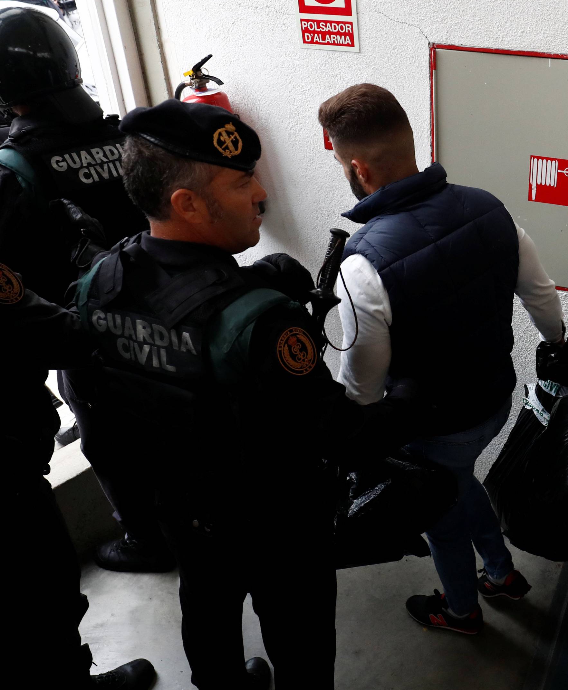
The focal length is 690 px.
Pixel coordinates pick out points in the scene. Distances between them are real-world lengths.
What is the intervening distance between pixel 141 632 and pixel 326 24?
2.04m

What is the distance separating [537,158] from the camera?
1910 mm

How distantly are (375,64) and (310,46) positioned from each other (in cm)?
26

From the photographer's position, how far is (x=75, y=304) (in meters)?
1.56

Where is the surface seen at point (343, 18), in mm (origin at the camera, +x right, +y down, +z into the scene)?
(187, -1019, 2131)

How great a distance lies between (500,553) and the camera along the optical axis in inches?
81.6

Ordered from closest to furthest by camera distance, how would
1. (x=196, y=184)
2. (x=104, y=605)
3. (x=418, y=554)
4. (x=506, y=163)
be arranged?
(x=196, y=184) → (x=418, y=554) → (x=506, y=163) → (x=104, y=605)

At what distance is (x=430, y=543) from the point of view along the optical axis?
1908 millimetres

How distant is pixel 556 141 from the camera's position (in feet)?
6.07

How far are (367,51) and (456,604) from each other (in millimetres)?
1697

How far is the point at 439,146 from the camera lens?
82.6 inches

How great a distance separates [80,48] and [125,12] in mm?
527

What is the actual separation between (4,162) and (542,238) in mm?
1536

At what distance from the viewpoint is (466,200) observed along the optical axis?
59.6 inches

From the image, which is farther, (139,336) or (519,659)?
(519,659)

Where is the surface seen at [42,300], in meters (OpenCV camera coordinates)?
(-0.55, -0.10, 1.57)

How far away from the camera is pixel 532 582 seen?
221cm

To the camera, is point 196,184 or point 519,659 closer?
point 196,184

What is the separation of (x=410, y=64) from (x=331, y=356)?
121 cm

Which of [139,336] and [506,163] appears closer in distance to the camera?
[139,336]

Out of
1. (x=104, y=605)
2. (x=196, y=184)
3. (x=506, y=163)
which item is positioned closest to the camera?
(x=196, y=184)

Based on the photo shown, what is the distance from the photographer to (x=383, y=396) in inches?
64.4

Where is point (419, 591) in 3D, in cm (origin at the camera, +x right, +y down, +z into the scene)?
(44, 81, 226)
